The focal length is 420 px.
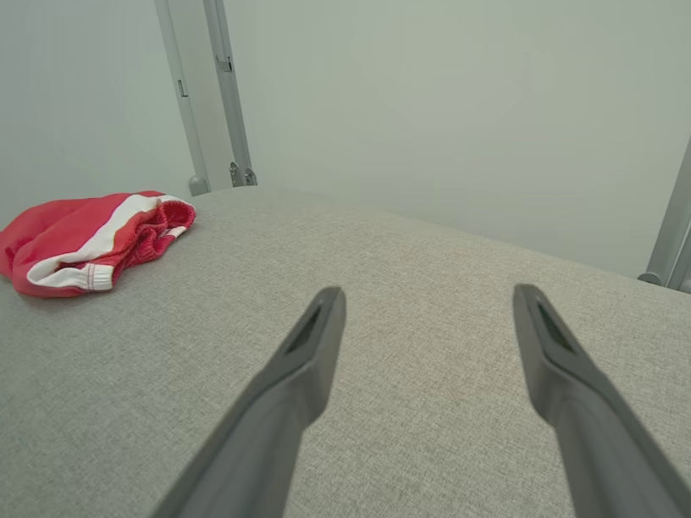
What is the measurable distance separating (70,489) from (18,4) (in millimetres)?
830

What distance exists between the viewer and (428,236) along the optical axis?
1.507 feet

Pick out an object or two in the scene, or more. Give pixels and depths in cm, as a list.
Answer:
- garment (82, 241): 43.4 cm

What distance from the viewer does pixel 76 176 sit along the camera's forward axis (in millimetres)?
886

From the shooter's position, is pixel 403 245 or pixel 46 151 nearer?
pixel 403 245

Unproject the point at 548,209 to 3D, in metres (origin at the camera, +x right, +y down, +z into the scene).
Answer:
(0.344, -0.085, 0.670)

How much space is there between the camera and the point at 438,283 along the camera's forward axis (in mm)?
360

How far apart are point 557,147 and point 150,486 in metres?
0.657

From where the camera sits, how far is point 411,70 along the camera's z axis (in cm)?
73.9

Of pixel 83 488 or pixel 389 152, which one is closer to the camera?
pixel 83 488

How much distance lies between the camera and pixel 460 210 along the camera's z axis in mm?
790

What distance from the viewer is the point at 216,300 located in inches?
14.42

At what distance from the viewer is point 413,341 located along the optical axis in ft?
0.971

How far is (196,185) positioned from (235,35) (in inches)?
14.41

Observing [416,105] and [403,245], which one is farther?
[416,105]

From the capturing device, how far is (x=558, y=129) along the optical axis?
2.000 ft

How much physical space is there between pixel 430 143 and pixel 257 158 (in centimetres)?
53.0

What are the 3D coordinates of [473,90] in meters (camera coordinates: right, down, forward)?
(0.214, -0.282, 0.678)
